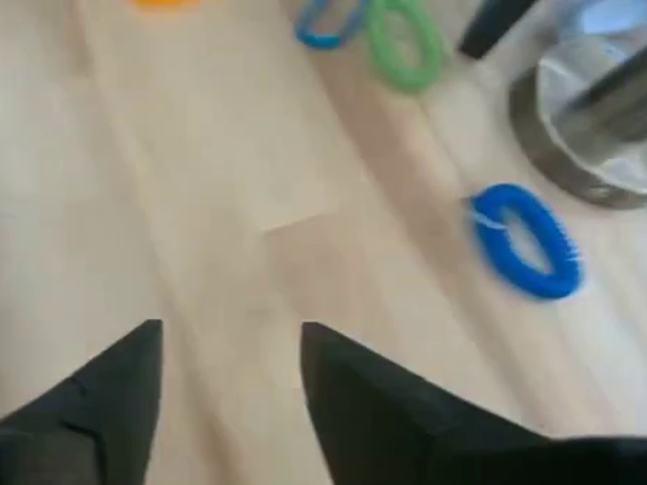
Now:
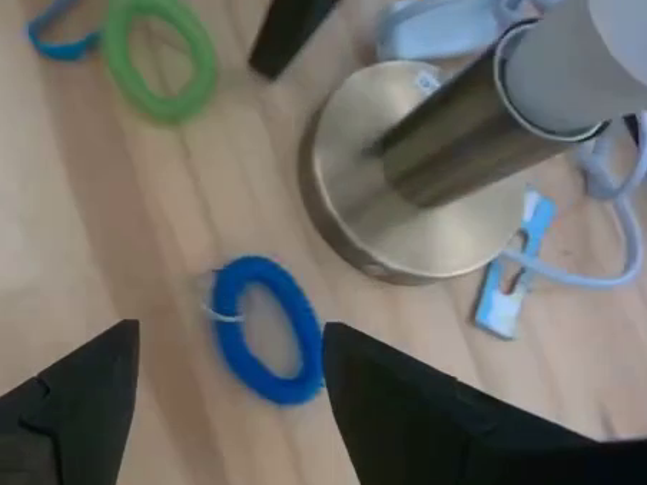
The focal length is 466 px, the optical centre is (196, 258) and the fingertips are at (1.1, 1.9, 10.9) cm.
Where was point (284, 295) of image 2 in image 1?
[533, 214]
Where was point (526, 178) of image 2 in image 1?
out of view
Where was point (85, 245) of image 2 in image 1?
[369, 181]
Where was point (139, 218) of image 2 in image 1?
[403, 161]
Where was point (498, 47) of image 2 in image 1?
out of view
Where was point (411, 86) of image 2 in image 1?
[601, 54]
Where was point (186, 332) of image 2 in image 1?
[457, 243]
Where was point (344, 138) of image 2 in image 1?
[557, 94]
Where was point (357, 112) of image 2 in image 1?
[563, 75]
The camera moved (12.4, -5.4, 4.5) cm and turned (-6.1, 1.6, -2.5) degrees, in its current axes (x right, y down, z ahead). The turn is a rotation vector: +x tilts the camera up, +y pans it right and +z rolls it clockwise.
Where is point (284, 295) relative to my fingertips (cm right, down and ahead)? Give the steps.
Same point in image 1: (533, 214)
Lens distortion: small
Corrected for the turn = (533, 214) rotated by (6.1, -1.6, 2.5) degrees = (521, 179)
Disparity in x = 521 - 284 = 237 px
Pixels from centre = 521 - 196 = 325 px
Depth = (focal length * move right - pixels from centre * move ahead) / disparity = (466 * 12.4 - 325 * 4.5) / 237 = (5778.4 - 1462.5) / 237 = 4315.9 / 237 = 18.2 cm
Right of the camera = (x - centre x) * depth / focal length = (284 - 196) * 18.2 / 466 = 3.4 cm
Down from the camera = (y - centre y) * depth / focal length = (295 - 258) * 18.2 / 466 = 1.4 cm
Offset = (right, down, depth) - fingertips = (3.4, 1.4, 18.2) - (1.1, 1.9, 10.9) = (2.3, -0.5, 7.3) cm
Is that point where the fingertips would close? no
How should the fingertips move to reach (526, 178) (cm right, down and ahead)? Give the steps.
Same point in image 1: out of view, so can't triangulate
Depth by eye ≈ 21.2 cm
Right of the camera ≈ 15.2 cm
Down from the camera ≈ -3.7 cm
Offset = (right, down, depth) - fingertips = (15.2, -3.7, 21.2) - (1.1, 1.9, 10.9) = (14.1, -5.6, 10.3) cm
Is that point where the fingertips would close? no
